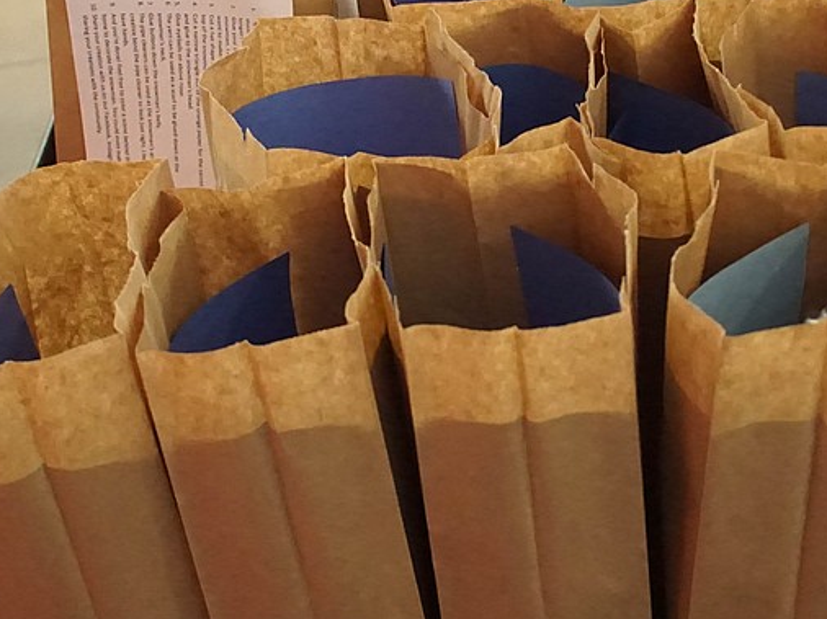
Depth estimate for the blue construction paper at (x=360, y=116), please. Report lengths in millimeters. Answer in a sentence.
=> The range from the camera to the blue construction paper at (x=360, y=116) is 1250 mm.
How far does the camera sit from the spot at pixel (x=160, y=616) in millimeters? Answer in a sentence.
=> The z-distance from the camera to the spot at pixel (x=160, y=616) is 1118 mm.
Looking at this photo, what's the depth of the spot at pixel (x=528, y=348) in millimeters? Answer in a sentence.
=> The distance between the lens and the spot at pixel (x=528, y=348) is 1045 mm.
